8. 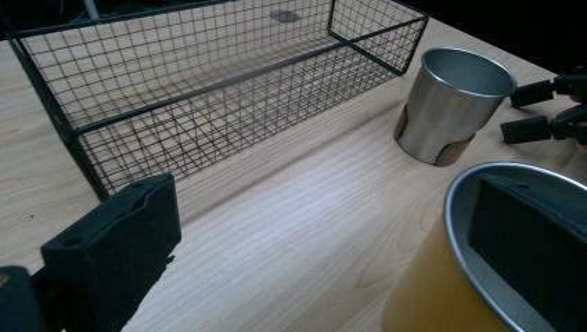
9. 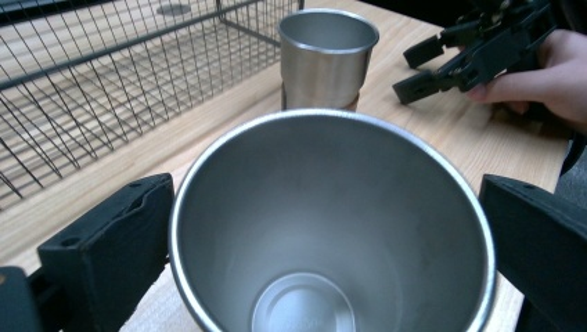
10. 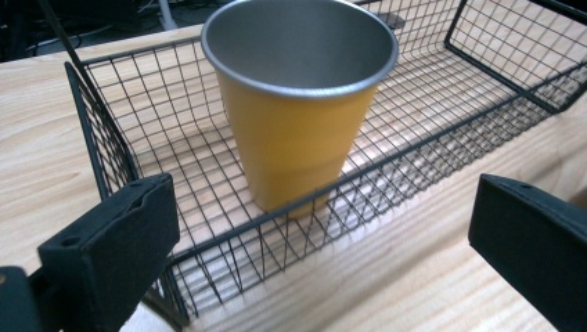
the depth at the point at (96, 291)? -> About 2.2 inches.
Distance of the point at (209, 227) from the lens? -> About 7.6 inches.
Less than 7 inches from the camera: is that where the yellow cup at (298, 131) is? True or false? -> True.
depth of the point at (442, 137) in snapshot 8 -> About 10.4 inches.
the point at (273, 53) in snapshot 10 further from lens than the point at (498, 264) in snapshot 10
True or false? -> True.
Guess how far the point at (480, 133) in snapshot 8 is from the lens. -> About 13.0 inches.
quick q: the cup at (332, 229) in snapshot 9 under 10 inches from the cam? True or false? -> True.
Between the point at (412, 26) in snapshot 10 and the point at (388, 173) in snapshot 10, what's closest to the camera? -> The point at (388, 173) in snapshot 10.
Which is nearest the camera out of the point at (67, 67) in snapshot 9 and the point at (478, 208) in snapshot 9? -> The point at (478, 208) in snapshot 9.
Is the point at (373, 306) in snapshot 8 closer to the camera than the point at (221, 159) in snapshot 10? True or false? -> True.
